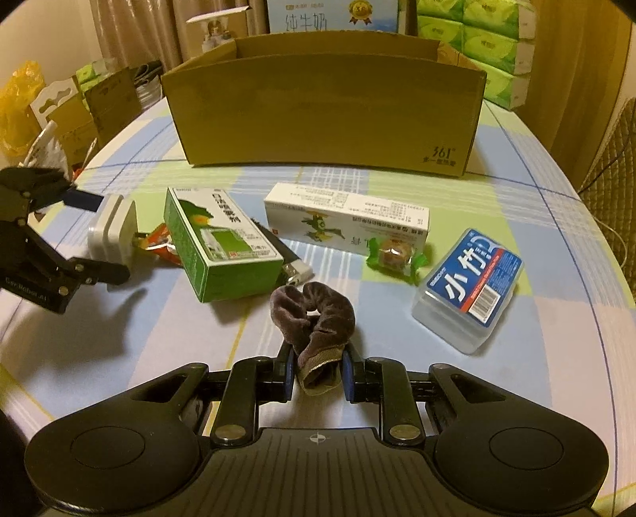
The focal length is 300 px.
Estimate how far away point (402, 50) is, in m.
0.34
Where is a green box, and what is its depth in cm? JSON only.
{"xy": [219, 247], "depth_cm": 18.2}
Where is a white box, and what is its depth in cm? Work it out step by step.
Location: (346, 221)
Opposite edges: (340, 249), (350, 193)
Size in pixels = sqrt((350 - 340)^2 + (249 - 193)^2) = 57 px
Physical size: about 4.4 cm
Distance = focal length * physical size / size in pixels = 300 * 4.4 / 57 = 23.2 cm
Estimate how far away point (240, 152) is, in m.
0.31
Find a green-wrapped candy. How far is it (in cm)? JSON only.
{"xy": [396, 255], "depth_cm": 19.8}
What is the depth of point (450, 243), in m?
0.23
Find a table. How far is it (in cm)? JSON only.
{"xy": [119, 350], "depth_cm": 18.4}
